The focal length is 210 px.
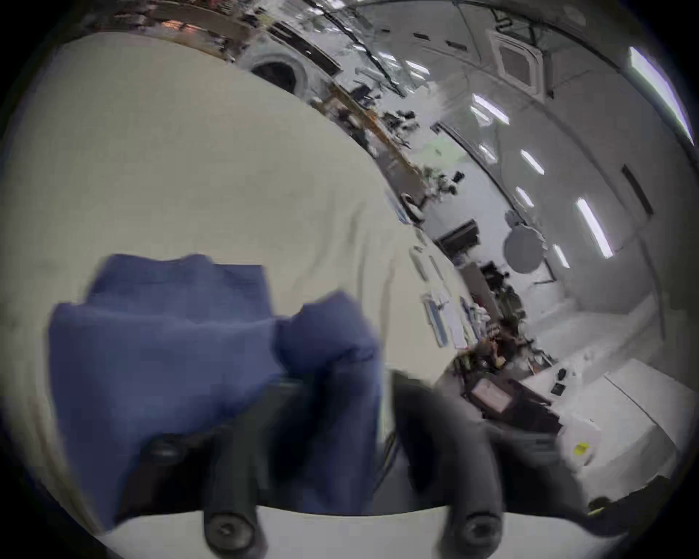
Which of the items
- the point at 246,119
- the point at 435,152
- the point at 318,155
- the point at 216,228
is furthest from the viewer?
the point at 435,152

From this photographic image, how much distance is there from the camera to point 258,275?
0.603 ft

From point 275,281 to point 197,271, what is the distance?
8.2cm

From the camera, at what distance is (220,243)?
0.169m

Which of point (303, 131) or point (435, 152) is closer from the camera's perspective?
point (303, 131)

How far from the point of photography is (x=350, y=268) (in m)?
0.325

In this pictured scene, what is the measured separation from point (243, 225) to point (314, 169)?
0.274 m

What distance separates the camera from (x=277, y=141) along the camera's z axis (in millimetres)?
339

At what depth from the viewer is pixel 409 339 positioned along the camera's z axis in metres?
0.371

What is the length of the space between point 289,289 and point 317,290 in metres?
0.041

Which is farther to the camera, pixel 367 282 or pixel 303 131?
pixel 303 131

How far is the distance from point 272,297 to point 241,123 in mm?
339

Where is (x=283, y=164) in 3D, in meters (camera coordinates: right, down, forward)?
(-0.117, -0.202, 0.314)

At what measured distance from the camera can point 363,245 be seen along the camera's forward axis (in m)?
0.400

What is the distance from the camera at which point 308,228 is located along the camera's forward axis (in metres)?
0.289

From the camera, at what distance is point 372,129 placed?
1428mm

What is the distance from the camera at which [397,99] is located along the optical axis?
4.886 meters

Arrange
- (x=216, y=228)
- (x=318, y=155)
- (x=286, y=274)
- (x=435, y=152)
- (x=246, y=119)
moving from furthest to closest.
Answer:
(x=435, y=152)
(x=318, y=155)
(x=246, y=119)
(x=286, y=274)
(x=216, y=228)

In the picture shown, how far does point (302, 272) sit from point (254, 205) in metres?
0.102

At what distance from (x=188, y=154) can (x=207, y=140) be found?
2.03 inches

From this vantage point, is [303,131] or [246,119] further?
[303,131]

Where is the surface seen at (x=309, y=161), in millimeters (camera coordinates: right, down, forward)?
(-89, -262, 403)

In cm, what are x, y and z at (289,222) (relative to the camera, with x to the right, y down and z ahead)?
(-8.0, -7.6, 26.2)
